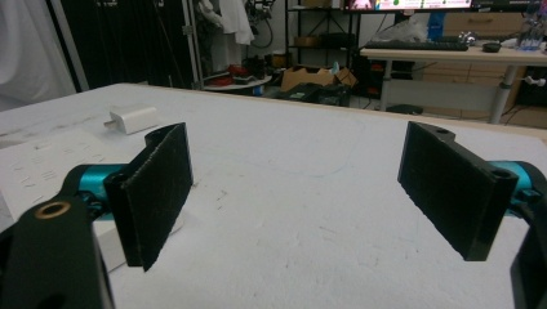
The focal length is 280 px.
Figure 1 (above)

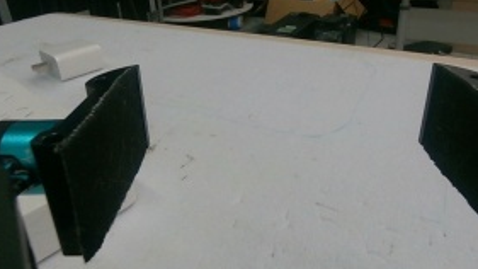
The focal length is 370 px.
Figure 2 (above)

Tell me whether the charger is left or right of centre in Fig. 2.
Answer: left
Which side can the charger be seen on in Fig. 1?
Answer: left
